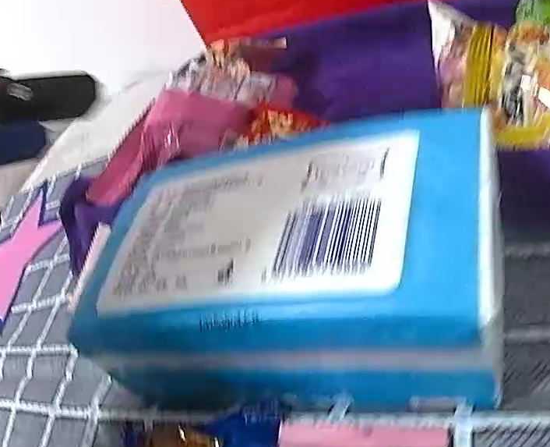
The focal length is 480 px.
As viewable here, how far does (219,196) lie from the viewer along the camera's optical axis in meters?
0.175

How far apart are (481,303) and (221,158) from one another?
4.92 inches

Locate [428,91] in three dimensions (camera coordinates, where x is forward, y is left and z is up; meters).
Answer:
(0.282, -0.089, 0.085)

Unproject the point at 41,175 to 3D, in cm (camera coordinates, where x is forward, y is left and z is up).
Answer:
(53.4, 28.4, 7.4)

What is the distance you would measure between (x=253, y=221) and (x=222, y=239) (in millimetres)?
12

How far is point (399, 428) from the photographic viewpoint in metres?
0.136

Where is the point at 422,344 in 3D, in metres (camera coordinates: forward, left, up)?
(0.114, -0.037, -0.030)

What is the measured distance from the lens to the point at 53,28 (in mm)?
571

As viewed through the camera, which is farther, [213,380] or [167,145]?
[167,145]

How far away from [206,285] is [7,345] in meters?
0.242

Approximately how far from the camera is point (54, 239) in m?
0.377

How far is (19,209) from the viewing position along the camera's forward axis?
1.559 feet

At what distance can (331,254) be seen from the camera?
0.131 m

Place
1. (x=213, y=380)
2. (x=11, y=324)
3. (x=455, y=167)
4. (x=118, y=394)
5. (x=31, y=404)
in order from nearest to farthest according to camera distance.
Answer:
1. (x=455, y=167)
2. (x=213, y=380)
3. (x=118, y=394)
4. (x=31, y=404)
5. (x=11, y=324)

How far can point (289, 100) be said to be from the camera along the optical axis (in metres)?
0.297

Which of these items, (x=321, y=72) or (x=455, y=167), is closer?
(x=455, y=167)

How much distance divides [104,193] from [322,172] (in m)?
0.177

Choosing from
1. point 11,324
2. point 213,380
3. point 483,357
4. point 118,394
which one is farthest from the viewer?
point 11,324

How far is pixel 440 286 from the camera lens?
10.9 cm

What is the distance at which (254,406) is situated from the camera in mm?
168

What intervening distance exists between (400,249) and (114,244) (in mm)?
120

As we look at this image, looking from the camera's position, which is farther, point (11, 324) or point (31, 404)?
point (11, 324)

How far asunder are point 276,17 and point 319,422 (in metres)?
0.349
